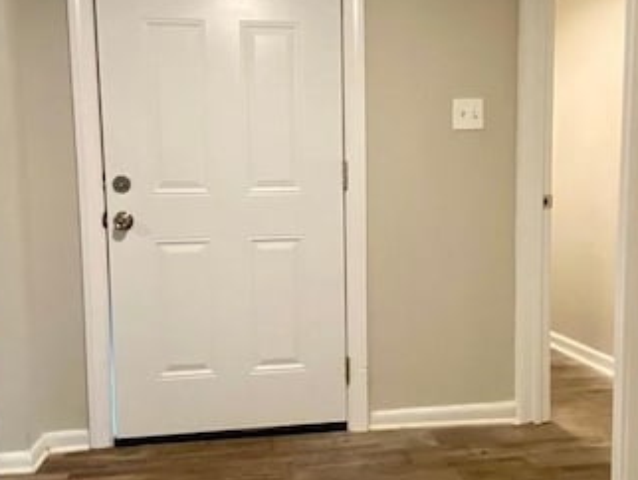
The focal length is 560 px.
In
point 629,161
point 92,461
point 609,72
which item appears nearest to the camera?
point 629,161

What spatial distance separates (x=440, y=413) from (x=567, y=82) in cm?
213

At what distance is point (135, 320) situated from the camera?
6.92 ft

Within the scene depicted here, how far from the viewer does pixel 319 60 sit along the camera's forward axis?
2129 millimetres

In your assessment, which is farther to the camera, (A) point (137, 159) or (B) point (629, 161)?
(A) point (137, 159)

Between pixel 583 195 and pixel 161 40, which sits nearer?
pixel 161 40

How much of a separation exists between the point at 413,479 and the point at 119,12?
190cm

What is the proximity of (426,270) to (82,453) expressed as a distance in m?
1.48

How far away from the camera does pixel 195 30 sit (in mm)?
2061

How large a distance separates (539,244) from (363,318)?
77cm

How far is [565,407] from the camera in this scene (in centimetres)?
248

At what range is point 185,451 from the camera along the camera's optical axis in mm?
2094

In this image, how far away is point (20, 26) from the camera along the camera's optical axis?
196 centimetres

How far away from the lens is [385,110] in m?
2.19

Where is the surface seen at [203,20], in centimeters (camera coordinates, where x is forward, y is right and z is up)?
(206, -42, 80)

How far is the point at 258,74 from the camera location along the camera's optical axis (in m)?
2.11

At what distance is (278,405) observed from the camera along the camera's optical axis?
2213 millimetres

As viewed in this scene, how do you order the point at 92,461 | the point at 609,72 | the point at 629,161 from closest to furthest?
the point at 629,161, the point at 92,461, the point at 609,72

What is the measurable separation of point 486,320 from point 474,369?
211 millimetres

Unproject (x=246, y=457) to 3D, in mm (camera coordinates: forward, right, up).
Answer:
(2035, -262, -784)

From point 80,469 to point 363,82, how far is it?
1.73m

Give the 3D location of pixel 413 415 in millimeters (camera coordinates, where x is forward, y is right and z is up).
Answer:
(2285, 381, -712)
